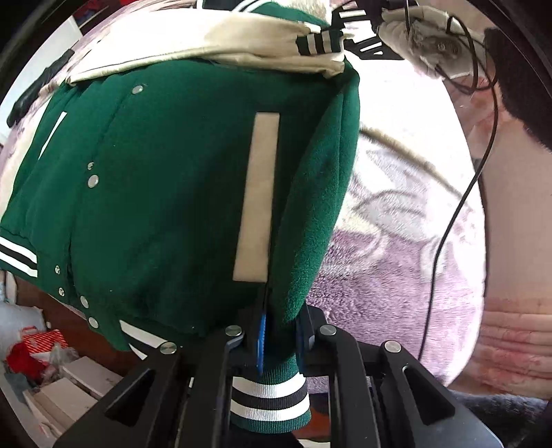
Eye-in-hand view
What's the z-distance of the green varsity jacket near (165, 193) from the camera? Not visible? Then just say skip.
Answer: 143 mm
Along the viewing direction, how far away is the point at (164, 288)?
Answer: 131 mm
